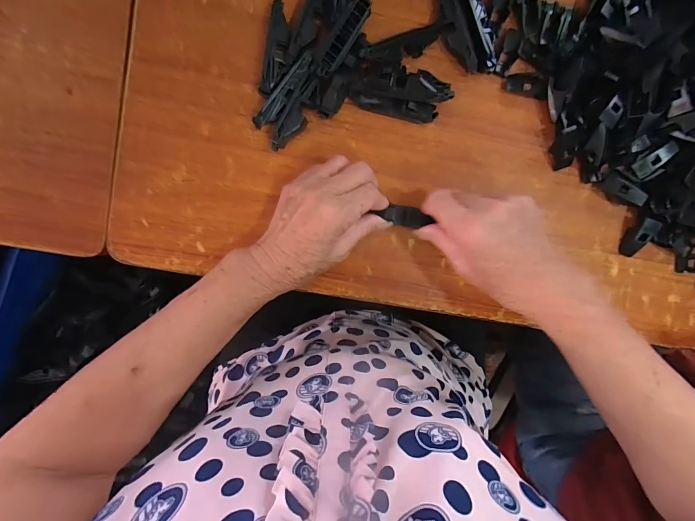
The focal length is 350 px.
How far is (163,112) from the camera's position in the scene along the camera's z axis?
0.319 m

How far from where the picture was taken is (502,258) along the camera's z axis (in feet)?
0.856

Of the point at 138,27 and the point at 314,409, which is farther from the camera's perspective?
the point at 138,27

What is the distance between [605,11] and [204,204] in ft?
1.312

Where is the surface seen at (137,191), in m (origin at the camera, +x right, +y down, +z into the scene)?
(-0.190, -0.063, 0.325)

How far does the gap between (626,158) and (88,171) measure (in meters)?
0.501

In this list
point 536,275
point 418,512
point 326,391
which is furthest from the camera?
point 326,391

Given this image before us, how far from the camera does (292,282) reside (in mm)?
296

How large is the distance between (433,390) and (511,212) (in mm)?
171

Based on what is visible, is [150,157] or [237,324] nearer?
[237,324]

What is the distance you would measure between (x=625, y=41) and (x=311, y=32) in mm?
274

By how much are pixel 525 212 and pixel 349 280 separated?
0.539 ft

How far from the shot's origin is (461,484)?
0.656 feet

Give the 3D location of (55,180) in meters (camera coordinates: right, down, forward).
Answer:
(-0.256, -0.070, 0.318)

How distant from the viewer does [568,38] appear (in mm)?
323

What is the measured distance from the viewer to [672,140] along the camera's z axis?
330mm

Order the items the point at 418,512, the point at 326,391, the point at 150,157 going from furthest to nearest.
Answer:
the point at 150,157, the point at 326,391, the point at 418,512

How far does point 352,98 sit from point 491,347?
0.845m

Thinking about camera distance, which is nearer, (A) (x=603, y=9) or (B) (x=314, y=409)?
(B) (x=314, y=409)

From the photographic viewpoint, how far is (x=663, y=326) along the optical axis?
0.368 meters

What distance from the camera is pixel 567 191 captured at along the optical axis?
34.8 centimetres

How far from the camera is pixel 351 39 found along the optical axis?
30.5cm

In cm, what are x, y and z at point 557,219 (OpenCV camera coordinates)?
(20.8, -4.1, 34.6)
